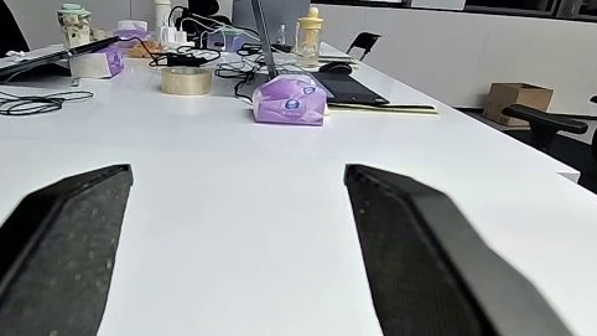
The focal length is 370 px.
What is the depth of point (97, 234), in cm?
8.2
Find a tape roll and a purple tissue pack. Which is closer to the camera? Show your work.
Tape roll: at (180, 81), depth ≈ 79.2 cm
Purple tissue pack: at (290, 99), depth ≈ 63.0 cm
Comparison: 63.0 < 79.2
Answer: purple tissue pack
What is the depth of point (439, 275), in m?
0.061
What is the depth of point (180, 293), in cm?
26.6
